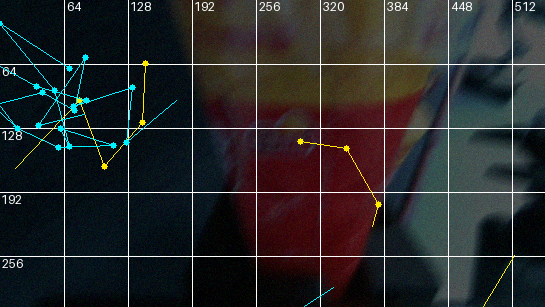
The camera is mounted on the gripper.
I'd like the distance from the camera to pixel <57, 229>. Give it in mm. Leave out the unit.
276
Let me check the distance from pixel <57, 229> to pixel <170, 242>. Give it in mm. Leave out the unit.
111
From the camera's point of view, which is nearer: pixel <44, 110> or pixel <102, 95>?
pixel <44, 110>
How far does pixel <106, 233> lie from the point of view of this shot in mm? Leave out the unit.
317
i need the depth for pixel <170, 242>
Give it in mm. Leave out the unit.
322
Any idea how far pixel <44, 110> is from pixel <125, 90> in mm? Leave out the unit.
72
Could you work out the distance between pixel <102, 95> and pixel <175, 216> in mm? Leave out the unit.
163
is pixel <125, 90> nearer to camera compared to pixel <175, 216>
Yes
